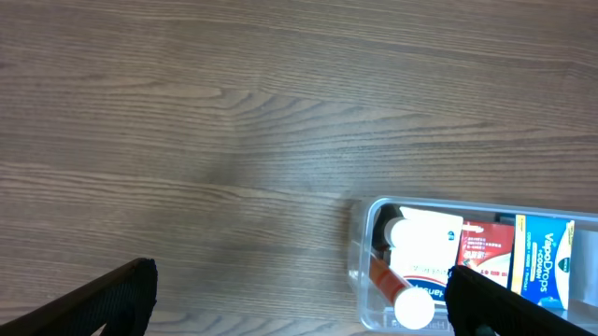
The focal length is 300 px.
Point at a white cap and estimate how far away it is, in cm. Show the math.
Pixel: (414, 302)
Opposite edges: (394, 308), (434, 308)
Size in pixels = 434 - 394 = 40 px
Actual size ≈ 3.4 cm
Depth = focal length · actual size / size in pixels = 300 · 3.4 / 40 = 25.5 cm
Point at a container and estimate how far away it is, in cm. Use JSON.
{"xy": [375, 308], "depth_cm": 32.2}
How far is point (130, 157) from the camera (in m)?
0.372
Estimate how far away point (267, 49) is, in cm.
39.4
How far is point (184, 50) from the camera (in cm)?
38.4
